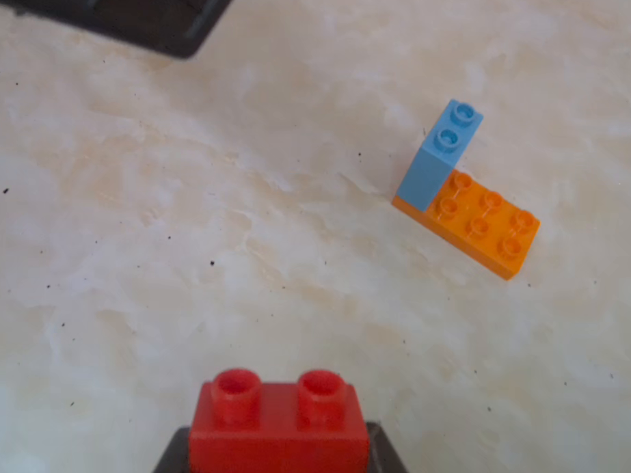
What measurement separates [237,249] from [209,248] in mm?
13

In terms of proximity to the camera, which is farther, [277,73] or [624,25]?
[624,25]

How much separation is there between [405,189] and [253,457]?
0.162 m

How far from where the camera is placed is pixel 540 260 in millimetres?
240

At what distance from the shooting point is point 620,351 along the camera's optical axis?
226 mm

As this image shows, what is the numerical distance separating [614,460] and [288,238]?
158 mm

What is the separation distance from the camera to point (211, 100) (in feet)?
0.826

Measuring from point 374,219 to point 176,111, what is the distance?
12.1cm

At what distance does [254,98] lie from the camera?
257 mm

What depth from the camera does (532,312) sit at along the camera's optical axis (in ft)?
0.748

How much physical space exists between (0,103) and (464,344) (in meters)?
0.265

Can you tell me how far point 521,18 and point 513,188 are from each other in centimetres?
13.0

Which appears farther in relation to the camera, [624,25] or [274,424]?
[624,25]

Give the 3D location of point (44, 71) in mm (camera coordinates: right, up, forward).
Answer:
(-158, 89, 245)

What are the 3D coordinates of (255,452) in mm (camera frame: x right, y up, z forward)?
(-11, -34, 81)

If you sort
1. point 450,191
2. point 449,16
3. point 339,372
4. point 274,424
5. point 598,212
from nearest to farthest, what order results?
1. point 274,424
2. point 339,372
3. point 450,191
4. point 598,212
5. point 449,16

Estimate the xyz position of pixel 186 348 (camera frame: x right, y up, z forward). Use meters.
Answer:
(-0.056, -0.044, 0.198)

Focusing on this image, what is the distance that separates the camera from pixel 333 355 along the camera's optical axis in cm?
20.6

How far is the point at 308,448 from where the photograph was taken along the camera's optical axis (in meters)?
0.082

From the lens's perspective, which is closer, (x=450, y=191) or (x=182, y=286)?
(x=182, y=286)

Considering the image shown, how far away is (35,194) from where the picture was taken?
21.5 cm

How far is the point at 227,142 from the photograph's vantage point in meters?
0.243

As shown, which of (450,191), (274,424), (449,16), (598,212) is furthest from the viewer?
(449,16)
